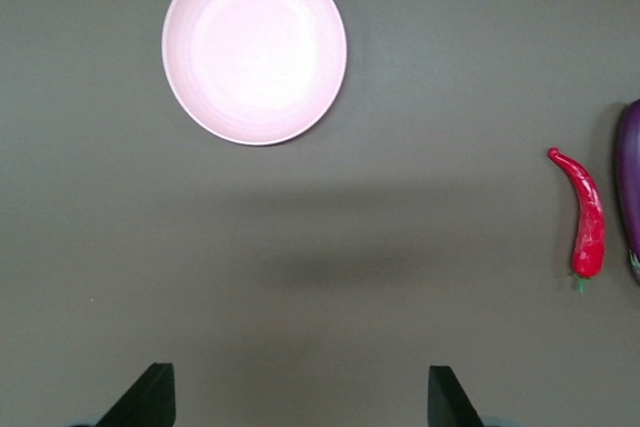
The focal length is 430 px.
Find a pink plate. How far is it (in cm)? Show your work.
Position in the image: (253, 41)
Edges: (162, 48), (346, 48)
Size in pixels = 346 - 162 = 184 px
True size ≈ 19.8 cm
Distance from the camera = focal length * true size / size in pixels = 430 * 19.8 / 184 = 46.3 cm
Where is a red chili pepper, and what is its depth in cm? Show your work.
Position in the image: (587, 260)
Edges: (570, 158), (595, 273)
Size in pixels = sqrt((595 - 570)^2 + (273 - 158)^2) = 118 px
True size ≈ 14.1 cm
Distance from the camera = focal length * true size / size in pixels = 430 * 14.1 / 118 = 51.4 cm
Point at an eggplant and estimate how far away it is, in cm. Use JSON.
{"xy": [636, 141], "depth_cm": 47.1}
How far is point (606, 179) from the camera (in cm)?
50.9
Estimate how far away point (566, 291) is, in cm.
53.7
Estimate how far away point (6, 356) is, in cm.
56.3
